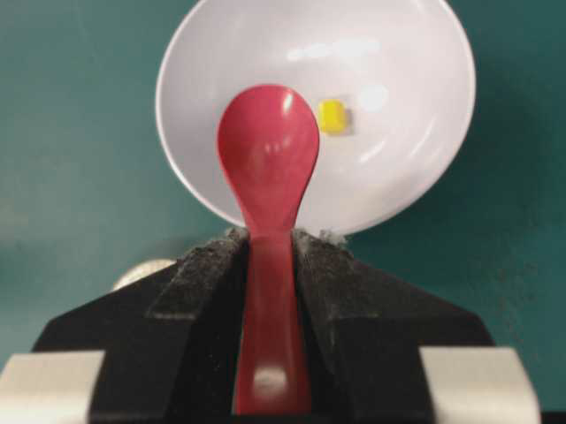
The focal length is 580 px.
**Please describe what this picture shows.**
A dark gripper with pale tips is positioned around a glossy red object with a rounded end, above a white dish containing a small yellow item on a green surface.

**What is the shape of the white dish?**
Round and shallow

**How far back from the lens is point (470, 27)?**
0.350 m

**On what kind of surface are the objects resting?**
The objects are resting on a plain, dark green surface.

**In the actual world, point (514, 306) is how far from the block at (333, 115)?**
0.140 m

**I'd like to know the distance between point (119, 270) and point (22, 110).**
0.137 m

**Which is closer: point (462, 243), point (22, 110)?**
point (462, 243)

